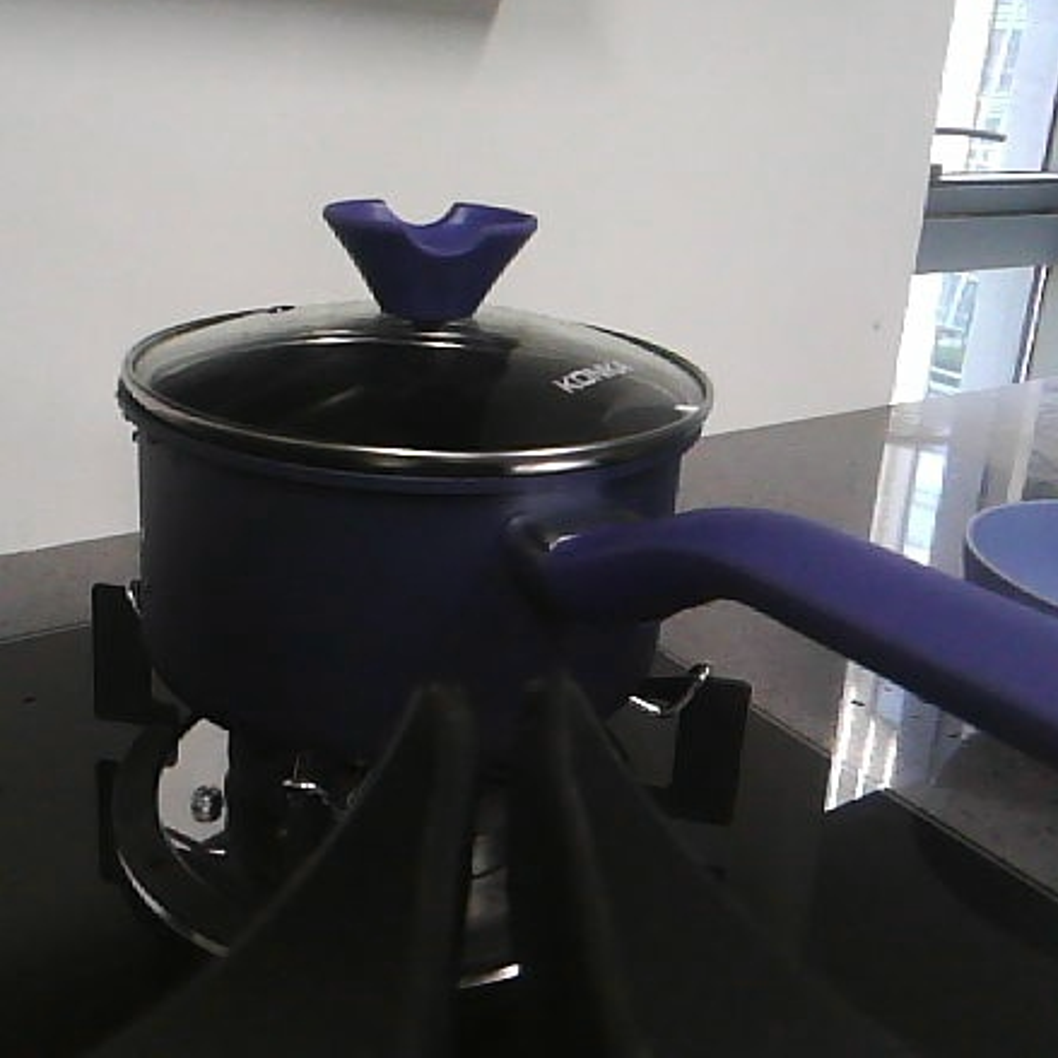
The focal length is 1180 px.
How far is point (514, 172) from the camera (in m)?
0.667
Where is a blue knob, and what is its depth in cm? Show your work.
Location: (430, 251)
Opposite edges: (425, 324), (429, 223)
Size in the image = √((429 - 425)² + (324 - 223)²) = 101 px
Physical size ≈ 2.9 cm
Depth = focal length · physical size / size in the image = 1180 · 2.9 / 101 = 33.9 cm
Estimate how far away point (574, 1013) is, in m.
0.068
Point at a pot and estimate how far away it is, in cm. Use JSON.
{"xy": [357, 579], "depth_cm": 28.1}
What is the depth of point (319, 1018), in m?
0.059
